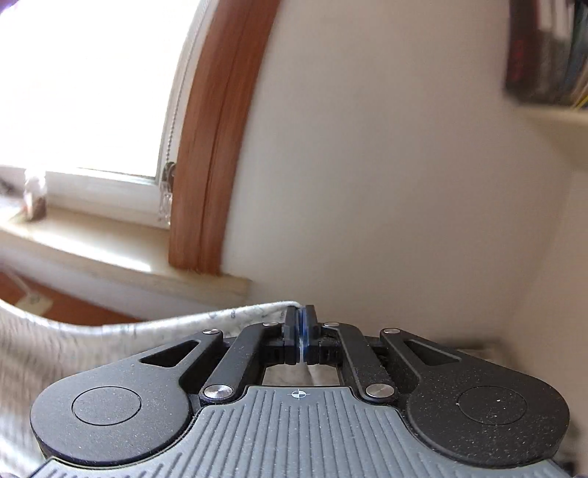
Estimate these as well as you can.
the surface at (x=277, y=38) rearward offset from the surface at (x=367, y=363) (metres) ... 0.16
the surface at (x=505, y=350) rearward offset from the surface at (x=237, y=279) (metres) ... 0.07
depth reading for the surface at (x=323, y=440) (metres) ... 0.04
camera range to the surface at (x=534, y=206) (metres) ... 0.33
